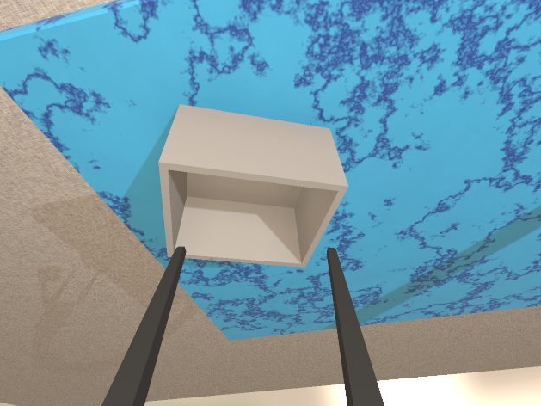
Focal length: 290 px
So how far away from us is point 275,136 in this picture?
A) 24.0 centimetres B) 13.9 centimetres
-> A
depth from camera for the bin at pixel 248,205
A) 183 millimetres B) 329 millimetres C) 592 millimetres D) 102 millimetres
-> B
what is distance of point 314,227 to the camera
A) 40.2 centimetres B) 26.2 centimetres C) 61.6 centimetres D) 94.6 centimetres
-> B
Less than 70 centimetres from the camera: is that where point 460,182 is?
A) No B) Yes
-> B
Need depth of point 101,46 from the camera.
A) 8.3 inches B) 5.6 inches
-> A
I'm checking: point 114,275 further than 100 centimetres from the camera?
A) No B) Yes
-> B
